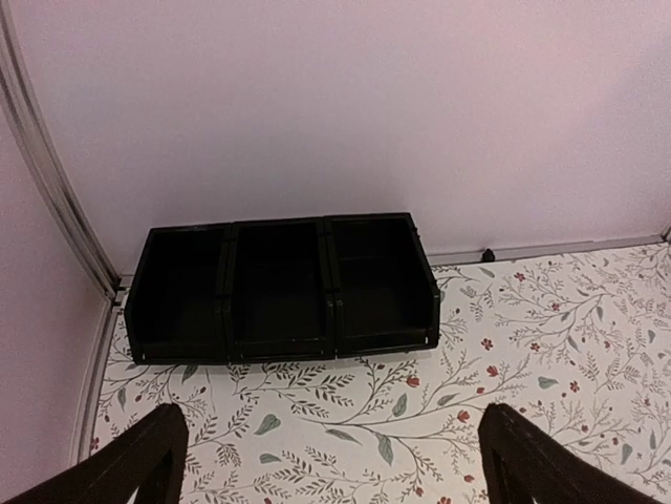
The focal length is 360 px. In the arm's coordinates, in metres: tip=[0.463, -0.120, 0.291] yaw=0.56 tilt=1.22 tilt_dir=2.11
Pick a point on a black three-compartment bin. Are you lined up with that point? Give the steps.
Black three-compartment bin: at (281, 286)
Where the gripper would land, going straight down: (321, 499)
Gap right in the picture ≈ -0.058 m
Gap up in the picture ≈ 0.274 m
Picture right, in the arm's axes = (cos(yaw), sin(yaw)) = (cos(0.56), sin(0.56)) = (0.847, 0.531)
Picture up, in the arm's axes = (-sin(yaw), cos(yaw)) = (-0.531, 0.847)
Move = gap right * picture right + gap up * picture up = -0.058 * (0.847, 0.531) + 0.274 * (-0.531, 0.847) = (-0.195, 0.201) m
Goal = tip + move = (0.463, -0.120) + (-0.195, 0.201) = (0.268, 0.081) m
Distance to move = sqrt((-0.195)^2 + 0.201^2) = 0.280 m
Lined up (within 0.02 m)? 0.280 >= 0.02, so no
